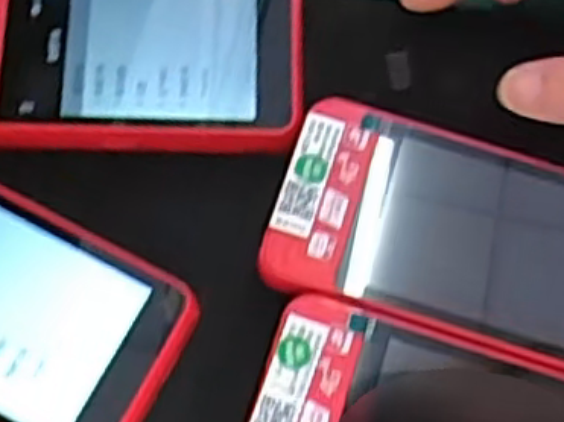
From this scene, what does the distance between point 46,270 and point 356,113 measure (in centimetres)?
10.6

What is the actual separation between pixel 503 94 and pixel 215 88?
0.299 feet

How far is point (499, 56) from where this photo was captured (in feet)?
1.060

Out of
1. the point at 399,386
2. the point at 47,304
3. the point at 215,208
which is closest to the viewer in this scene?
the point at 47,304

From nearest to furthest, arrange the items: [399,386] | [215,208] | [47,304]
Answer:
[47,304] → [215,208] → [399,386]

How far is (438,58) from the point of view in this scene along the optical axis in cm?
32.6

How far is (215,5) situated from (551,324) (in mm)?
150

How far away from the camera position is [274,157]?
30.5cm

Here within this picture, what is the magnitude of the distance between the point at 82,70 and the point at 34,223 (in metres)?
0.053

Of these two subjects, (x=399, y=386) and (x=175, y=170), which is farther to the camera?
(x=399, y=386)

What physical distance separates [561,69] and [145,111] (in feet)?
0.423

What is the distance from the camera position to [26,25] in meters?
0.305

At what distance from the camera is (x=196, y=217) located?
304 mm

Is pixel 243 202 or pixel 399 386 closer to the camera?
pixel 243 202

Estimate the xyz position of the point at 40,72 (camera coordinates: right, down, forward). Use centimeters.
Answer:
(-7.7, -4.4, 30.0)

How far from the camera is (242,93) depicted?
0.303 metres

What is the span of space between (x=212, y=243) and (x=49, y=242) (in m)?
0.051

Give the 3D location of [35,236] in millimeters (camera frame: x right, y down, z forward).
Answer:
(-73, 7, 283)

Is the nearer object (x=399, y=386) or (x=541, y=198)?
(x=541, y=198)

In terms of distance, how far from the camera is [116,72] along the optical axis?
30.1 cm

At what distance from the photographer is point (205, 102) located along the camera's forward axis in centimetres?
29.9

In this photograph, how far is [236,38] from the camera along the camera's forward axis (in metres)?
0.308

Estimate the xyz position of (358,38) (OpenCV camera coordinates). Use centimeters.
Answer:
(2.7, -6.0, 32.8)
